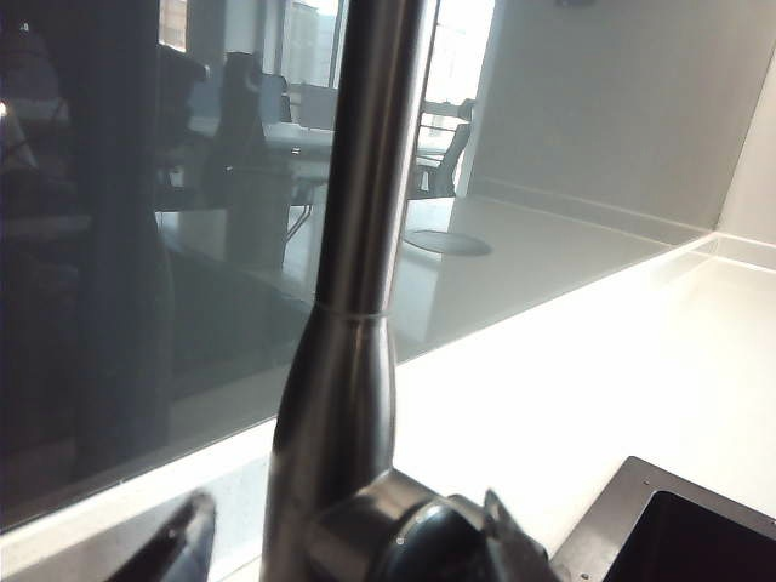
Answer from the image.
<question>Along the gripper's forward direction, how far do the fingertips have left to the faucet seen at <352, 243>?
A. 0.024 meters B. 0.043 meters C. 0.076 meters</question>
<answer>A.</answer>
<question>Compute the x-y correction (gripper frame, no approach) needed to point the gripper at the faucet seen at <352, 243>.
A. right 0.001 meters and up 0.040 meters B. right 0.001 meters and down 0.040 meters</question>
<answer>A.</answer>
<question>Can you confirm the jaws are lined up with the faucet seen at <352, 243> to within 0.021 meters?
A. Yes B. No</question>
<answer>B.</answer>
